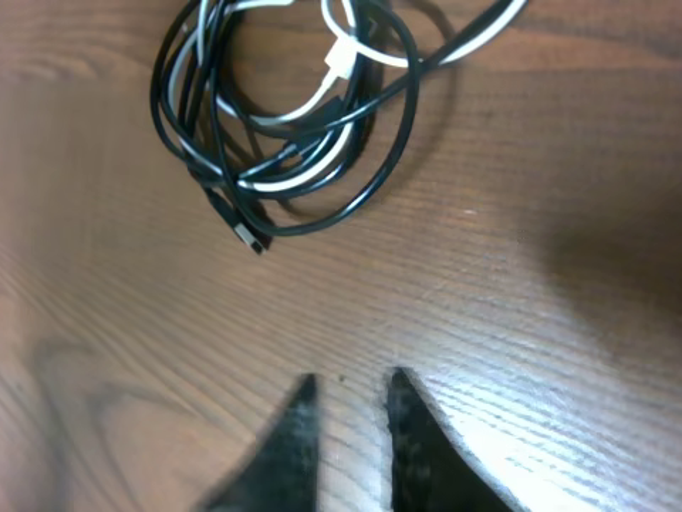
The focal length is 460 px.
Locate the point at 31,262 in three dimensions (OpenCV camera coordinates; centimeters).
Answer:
(-24.1, 0.5, 35.8)

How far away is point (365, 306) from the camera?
18.8 cm

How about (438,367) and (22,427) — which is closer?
(438,367)

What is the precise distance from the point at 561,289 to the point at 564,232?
1.8 centimetres

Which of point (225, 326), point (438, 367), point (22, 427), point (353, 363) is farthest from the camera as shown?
point (22, 427)

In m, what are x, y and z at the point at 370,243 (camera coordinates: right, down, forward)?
(0.012, -0.005, 0.189)

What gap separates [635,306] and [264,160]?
6.09 inches

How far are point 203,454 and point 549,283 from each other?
18.7cm

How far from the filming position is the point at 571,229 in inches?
5.80

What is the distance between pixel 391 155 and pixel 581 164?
2.44 inches

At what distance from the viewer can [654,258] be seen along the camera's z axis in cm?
13.4

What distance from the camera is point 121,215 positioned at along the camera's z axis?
293 mm

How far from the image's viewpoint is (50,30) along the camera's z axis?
37.2 cm

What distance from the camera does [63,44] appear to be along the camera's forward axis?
14.10 inches

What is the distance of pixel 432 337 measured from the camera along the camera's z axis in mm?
171

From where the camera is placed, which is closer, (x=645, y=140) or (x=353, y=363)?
(x=645, y=140)

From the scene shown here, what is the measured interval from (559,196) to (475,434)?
8.6cm

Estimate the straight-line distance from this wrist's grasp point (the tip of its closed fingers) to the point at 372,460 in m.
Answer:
0.099

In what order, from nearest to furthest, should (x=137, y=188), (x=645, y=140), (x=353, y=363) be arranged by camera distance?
(x=645, y=140), (x=353, y=363), (x=137, y=188)

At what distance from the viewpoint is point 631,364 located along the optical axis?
136 millimetres

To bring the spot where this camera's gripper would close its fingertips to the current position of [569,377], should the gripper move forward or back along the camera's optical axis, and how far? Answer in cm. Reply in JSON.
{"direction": "forward", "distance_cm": 5.0}

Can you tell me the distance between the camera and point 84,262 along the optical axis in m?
0.314

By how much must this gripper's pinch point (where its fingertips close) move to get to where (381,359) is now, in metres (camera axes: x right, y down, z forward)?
(0.016, 0.006, 0.088)

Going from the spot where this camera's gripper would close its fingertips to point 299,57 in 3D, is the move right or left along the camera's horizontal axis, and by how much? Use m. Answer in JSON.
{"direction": "left", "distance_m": 0.020}

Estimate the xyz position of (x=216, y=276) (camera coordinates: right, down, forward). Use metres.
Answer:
(-0.064, 0.011, 0.239)

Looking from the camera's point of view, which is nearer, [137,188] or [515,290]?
[515,290]

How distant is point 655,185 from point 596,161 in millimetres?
18
